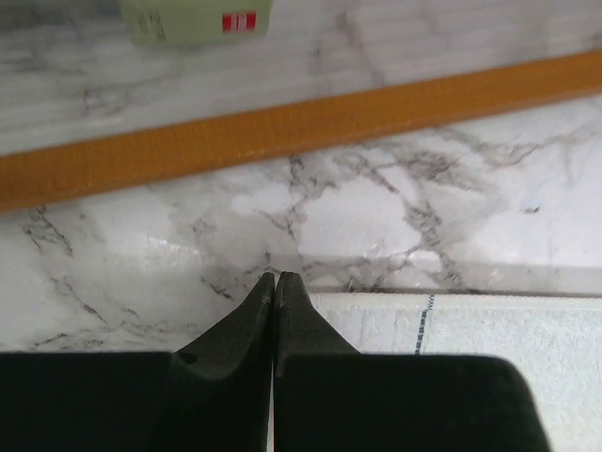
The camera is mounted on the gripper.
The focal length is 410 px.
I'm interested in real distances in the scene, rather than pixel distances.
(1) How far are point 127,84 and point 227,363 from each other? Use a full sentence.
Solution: Measured point to point, point 127,84 and point 227,363 are 6in apart.
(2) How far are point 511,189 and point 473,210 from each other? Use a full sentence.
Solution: Measured point to point, point 511,189 and point 473,210 are 1in apart.
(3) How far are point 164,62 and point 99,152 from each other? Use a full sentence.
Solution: Measured point to point, point 164,62 and point 99,152 are 2in apart.
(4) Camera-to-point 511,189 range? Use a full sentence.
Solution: The depth of point 511,189 is 8in.
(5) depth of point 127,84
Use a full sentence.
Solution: In this image, the depth of point 127,84 is roughly 7in.
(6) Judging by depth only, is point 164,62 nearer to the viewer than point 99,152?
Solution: no
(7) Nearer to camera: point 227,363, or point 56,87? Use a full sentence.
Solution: In the depth comparison of point 227,363 and point 56,87, the closer one is point 227,363.
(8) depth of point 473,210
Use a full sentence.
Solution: The estimated depth of point 473,210 from the camera is 8in.
